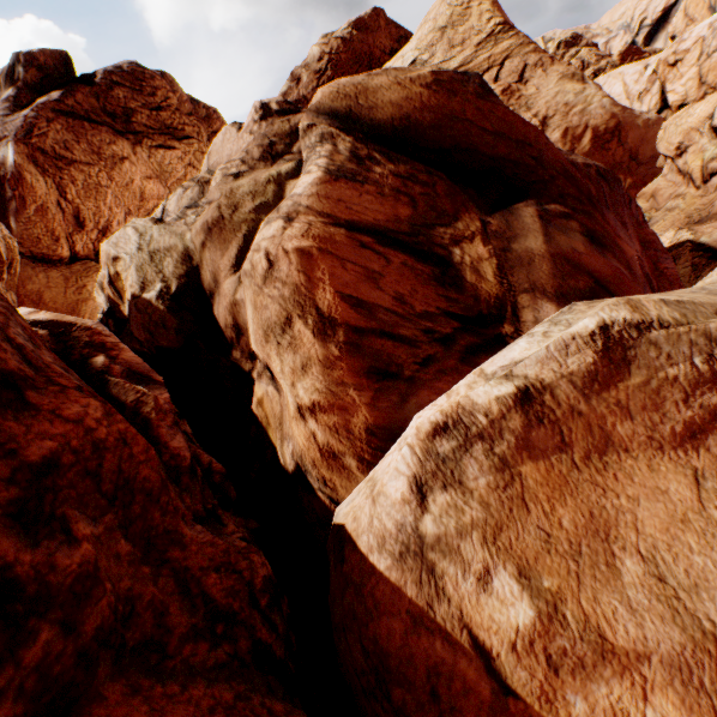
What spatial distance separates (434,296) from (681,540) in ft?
15.6

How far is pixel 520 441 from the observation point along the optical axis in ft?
11.3

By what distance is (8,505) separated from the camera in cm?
263

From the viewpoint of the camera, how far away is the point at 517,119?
336 inches

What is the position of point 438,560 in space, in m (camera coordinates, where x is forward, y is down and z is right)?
(3.39, 1.76, 0.70)

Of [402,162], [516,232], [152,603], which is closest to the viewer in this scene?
[152,603]

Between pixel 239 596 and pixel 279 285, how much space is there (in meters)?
4.20

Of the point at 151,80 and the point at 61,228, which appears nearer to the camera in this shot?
the point at 61,228

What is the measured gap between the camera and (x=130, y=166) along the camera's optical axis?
26.1 m

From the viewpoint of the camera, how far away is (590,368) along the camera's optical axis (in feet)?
10.7

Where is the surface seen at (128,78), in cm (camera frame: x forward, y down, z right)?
(2819, -2079, -1698)

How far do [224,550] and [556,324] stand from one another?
4637 mm

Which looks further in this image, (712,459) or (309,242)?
(309,242)

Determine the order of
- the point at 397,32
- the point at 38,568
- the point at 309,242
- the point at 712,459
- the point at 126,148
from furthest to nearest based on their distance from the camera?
the point at 397,32, the point at 126,148, the point at 309,242, the point at 712,459, the point at 38,568

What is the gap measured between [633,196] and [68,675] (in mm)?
37922

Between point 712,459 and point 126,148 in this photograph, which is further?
point 126,148

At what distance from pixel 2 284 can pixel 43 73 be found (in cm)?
2514

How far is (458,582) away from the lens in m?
3.30

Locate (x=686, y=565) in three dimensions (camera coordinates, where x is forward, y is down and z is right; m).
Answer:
(3.00, 1.61, 2.57)

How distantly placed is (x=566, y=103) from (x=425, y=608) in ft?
122

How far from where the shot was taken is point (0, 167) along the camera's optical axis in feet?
73.4

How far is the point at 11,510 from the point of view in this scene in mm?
2626

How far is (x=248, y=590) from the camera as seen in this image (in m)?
4.60
